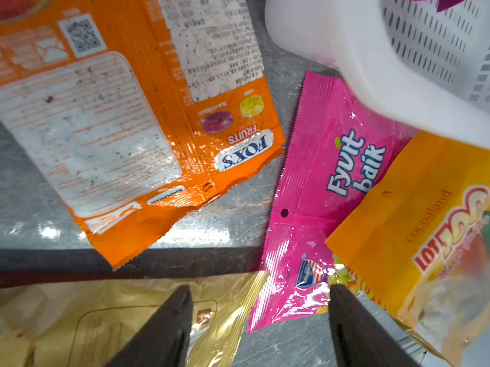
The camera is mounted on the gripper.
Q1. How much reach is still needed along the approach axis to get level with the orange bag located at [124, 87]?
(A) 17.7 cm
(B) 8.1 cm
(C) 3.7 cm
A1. C

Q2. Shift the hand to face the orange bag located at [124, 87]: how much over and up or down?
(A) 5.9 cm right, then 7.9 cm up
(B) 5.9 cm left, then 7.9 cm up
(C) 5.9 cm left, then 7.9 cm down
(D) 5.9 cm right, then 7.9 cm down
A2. B

